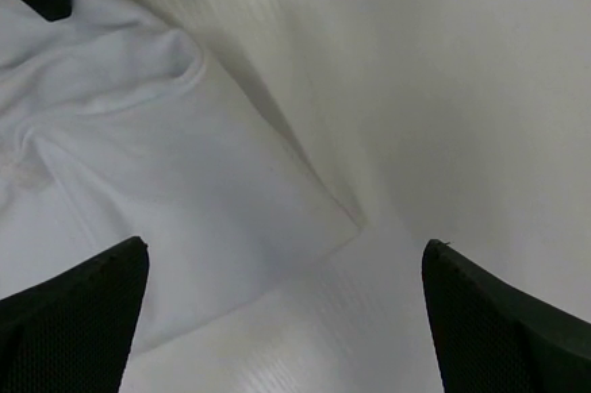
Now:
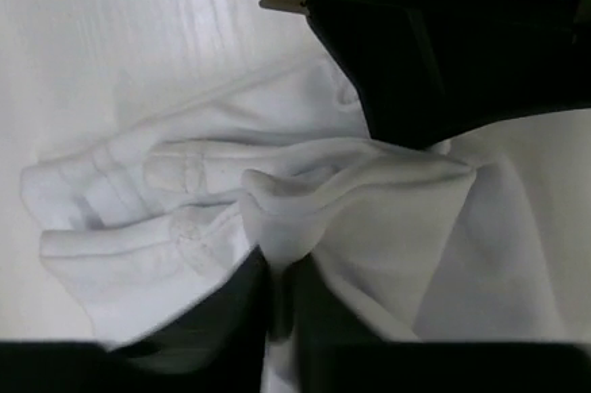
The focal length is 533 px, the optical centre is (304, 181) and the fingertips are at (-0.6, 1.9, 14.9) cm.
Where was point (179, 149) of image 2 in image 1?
out of view
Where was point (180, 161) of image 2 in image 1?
out of view
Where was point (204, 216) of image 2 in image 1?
[8, 146]
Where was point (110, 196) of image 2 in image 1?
out of view
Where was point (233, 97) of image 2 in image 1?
out of view
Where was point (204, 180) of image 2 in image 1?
out of view
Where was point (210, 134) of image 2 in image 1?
out of view
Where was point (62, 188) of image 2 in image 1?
out of view
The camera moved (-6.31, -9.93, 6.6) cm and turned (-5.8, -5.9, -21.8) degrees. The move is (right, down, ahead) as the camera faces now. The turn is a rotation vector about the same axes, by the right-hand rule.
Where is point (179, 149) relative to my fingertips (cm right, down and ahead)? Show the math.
Same point in image 1: out of view, so can't triangulate
Estimated depth ≈ 18.2 cm
Right of the camera = (x - centre x) · depth / focal length = (179 - 304) · 18.2 / 533 = -4.3 cm
Down from the camera = (y - centre y) · depth / focal length = (149 - 181) · 18.2 / 533 = -1.1 cm
Offset = (right, down, depth) - fingertips = (-4.3, -1.1, 18.2) - (-0.6, 1.9, 14.9) = (-3.7, -3.0, 3.3) cm
Would closing now pinch that exact spot? no
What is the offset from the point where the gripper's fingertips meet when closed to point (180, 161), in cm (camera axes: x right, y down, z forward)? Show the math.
Same point in image 1: out of view, so can't triangulate
Estimated depth ≈ 18.1 cm
Right of the camera = (x - centre x) · depth / focal length = (180 - 304) · 18.1 / 533 = -4.2 cm
Down from the camera = (y - centre y) · depth / focal length = (161 - 181) · 18.1 / 533 = -0.7 cm
Offset = (right, down, depth) - fingertips = (-4.2, -0.7, 18.1) - (-0.6, 1.9, 14.9) = (-3.6, -2.6, 3.2) cm
Would closing now pinch that exact spot? no
